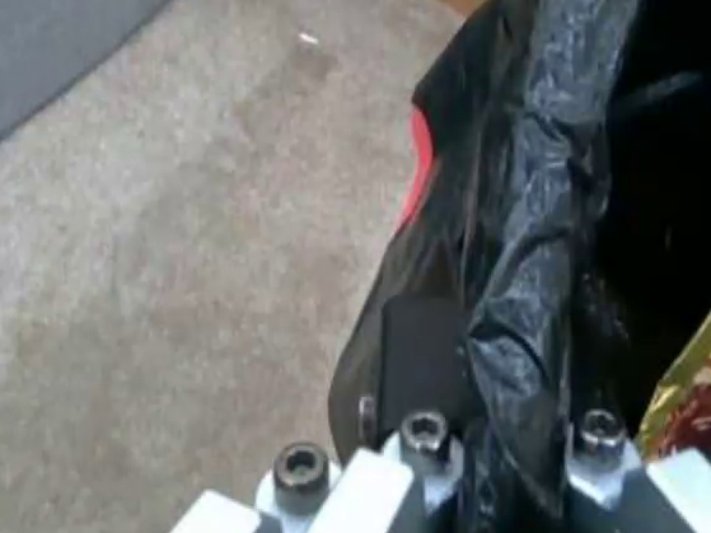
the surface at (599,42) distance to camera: 11.0 cm
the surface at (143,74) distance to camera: 63.7 cm
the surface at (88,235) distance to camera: 51.9 cm
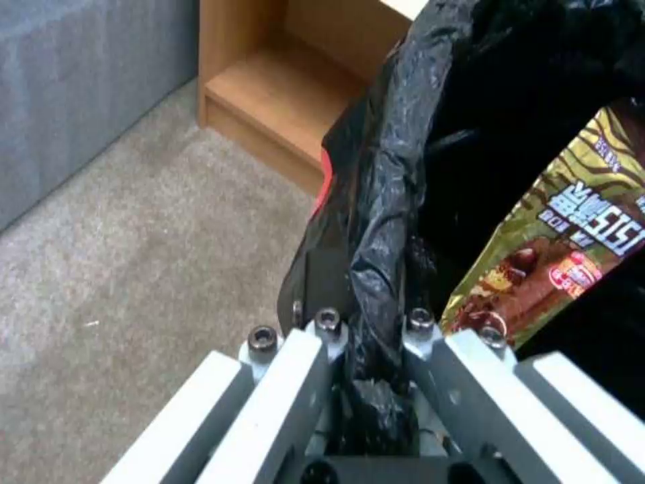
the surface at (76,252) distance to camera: 42.0 cm
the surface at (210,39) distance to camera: 53.8 cm
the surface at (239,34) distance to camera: 60.3 cm
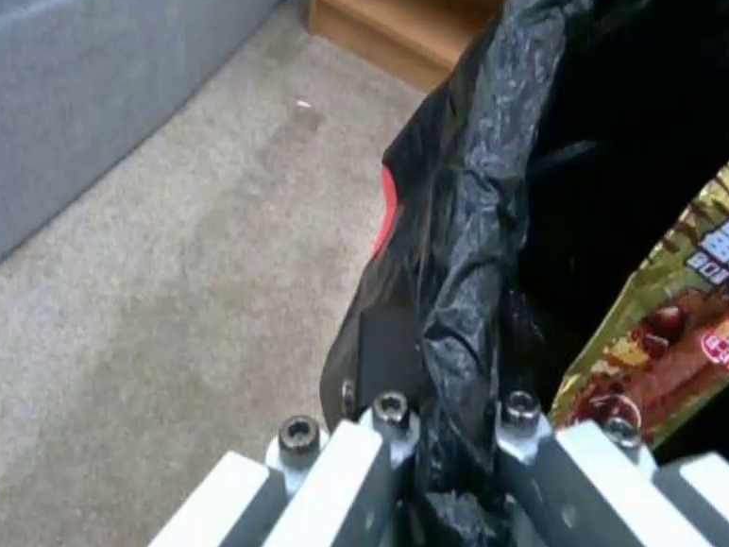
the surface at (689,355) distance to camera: 17.6 cm
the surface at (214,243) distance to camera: 56.8 cm
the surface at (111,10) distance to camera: 51.0 cm
